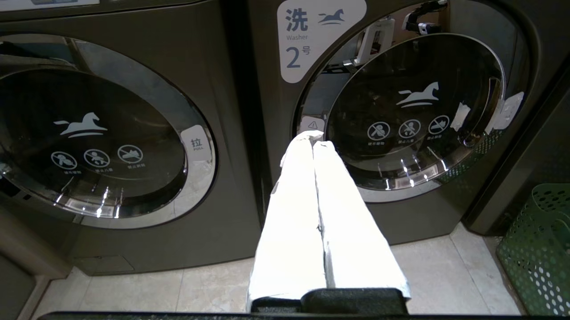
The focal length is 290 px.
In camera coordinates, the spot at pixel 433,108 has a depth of 26.8 inches.
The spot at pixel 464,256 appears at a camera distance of 41.6 inches.
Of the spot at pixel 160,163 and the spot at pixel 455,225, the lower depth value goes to the spot at pixel 160,163.
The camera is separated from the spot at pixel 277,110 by 25.4 inches.
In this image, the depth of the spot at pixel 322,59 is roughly 22.0 inches.
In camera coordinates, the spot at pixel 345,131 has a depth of 27.7 inches.
